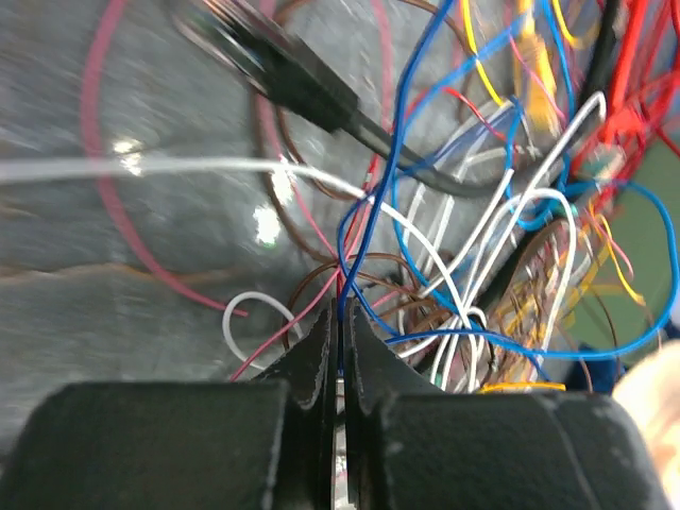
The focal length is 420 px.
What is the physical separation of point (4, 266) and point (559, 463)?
0.099m

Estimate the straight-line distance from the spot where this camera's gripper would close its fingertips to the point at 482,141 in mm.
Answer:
97

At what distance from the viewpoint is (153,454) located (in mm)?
30

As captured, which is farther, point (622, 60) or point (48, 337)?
point (622, 60)

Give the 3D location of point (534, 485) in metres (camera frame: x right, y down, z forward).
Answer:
(0.013, 0.016, 0.029)

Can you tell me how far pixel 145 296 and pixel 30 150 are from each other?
4.1cm

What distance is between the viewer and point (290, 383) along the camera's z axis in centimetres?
7.6

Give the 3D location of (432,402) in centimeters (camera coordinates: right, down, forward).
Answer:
(0.7, 1.1, 3.3)

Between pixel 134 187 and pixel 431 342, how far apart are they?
0.145 m

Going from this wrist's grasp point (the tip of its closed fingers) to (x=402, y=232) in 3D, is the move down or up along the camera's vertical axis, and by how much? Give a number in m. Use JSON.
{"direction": "up", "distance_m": 0.028}

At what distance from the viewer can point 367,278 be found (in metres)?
0.159

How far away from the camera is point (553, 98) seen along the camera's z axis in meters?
0.175

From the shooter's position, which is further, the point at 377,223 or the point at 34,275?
the point at 377,223

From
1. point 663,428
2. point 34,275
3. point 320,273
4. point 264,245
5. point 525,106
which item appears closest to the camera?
point 34,275

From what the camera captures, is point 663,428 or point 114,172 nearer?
point 114,172

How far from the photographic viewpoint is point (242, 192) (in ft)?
0.369

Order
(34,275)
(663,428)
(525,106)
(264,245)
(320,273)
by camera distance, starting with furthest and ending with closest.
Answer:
1. (663,428)
2. (525,106)
3. (320,273)
4. (264,245)
5. (34,275)

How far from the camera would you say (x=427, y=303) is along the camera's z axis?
0.186 metres

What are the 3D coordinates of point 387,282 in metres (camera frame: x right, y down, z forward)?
(0.017, 0.010, 0.169)

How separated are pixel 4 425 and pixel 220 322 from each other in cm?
5.3

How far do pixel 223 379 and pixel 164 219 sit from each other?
0.058 m

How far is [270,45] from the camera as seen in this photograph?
3.77 inches

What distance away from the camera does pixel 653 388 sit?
0.510 metres

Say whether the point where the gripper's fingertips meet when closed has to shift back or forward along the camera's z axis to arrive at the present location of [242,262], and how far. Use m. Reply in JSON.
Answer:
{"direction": "back", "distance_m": 0.028}

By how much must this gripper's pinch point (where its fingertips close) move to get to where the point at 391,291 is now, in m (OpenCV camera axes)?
(0.021, -0.004, 0.024)

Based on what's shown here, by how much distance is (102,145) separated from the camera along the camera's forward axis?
0.281 ft

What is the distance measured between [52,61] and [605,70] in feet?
0.704
